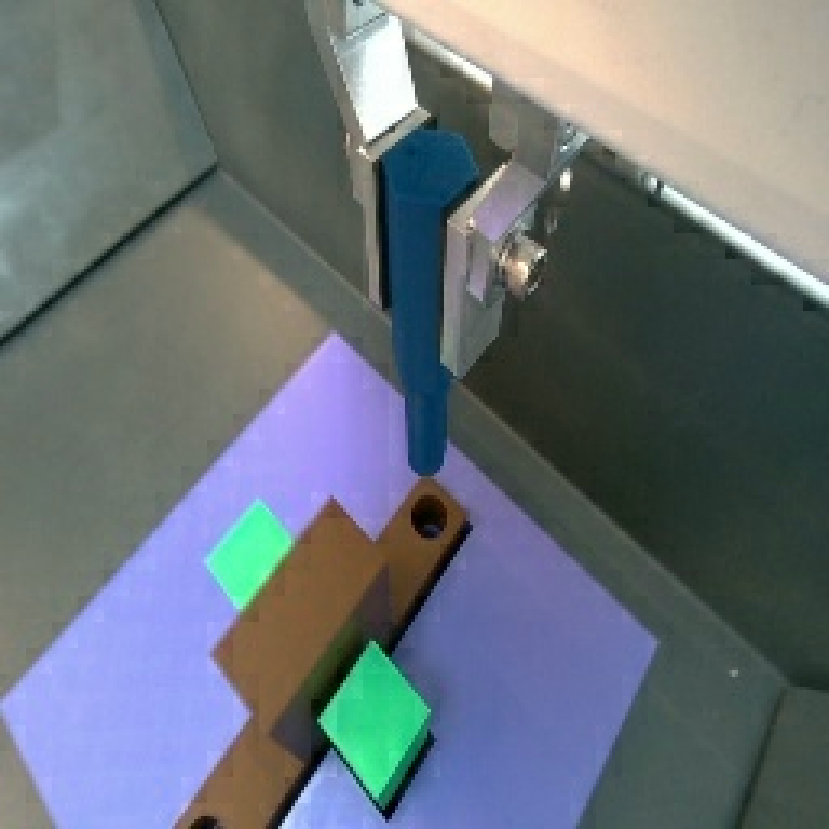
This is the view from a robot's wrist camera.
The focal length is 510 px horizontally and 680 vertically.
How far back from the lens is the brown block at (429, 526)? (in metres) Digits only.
0.286
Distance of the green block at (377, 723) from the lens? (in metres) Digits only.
0.187
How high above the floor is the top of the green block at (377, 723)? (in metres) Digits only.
0.107
